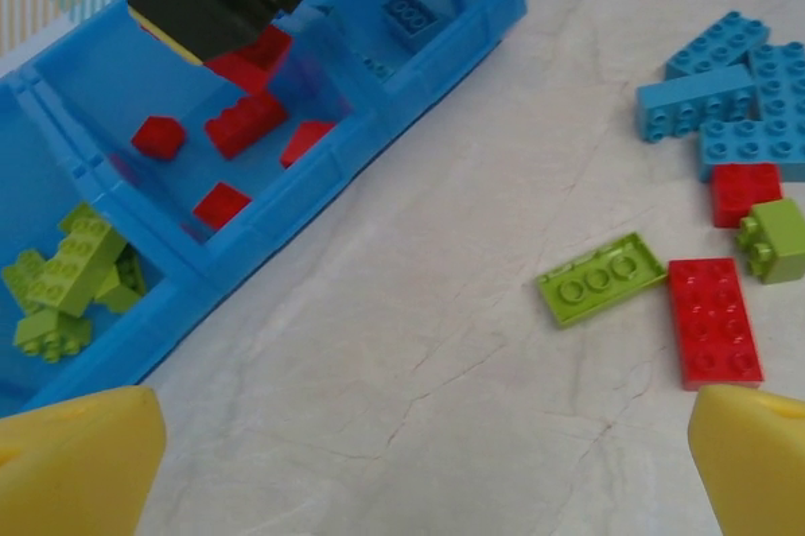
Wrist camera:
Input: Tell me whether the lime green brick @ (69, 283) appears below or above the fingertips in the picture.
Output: above
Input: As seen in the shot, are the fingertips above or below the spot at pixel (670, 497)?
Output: above
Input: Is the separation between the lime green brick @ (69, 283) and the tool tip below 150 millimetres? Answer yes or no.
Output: no
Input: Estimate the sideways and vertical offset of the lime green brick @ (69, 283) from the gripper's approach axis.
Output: left by 228 millimetres and down by 116 millimetres
